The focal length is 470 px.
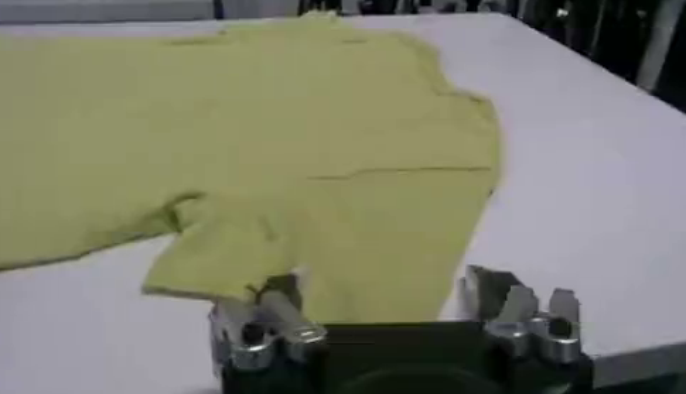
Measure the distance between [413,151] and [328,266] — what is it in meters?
0.13

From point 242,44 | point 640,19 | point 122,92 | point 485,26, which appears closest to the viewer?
point 122,92

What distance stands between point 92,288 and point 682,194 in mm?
354

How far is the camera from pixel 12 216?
0.28m

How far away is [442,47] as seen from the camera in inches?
21.72

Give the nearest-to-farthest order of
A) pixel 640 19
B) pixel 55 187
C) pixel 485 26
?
pixel 55 187 < pixel 485 26 < pixel 640 19

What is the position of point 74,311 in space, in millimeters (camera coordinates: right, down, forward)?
(-120, 51, 221)

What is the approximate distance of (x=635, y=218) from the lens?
10.80 inches

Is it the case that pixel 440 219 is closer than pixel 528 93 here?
Yes

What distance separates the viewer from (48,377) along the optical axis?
0.19 metres

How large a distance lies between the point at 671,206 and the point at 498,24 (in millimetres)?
430

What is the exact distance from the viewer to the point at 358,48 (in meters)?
0.53

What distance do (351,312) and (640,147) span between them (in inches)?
11.02

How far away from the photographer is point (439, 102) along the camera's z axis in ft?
1.33

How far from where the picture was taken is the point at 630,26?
1.17m

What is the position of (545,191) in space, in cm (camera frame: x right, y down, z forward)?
(13.3, -0.4, 29.8)

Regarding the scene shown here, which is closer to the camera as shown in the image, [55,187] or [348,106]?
[55,187]

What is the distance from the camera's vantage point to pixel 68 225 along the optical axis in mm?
267

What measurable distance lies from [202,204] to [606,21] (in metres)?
1.35

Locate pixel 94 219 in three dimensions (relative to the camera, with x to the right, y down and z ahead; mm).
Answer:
(-138, 12, 271)

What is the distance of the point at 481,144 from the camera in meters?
0.34

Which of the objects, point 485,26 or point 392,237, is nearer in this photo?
point 392,237
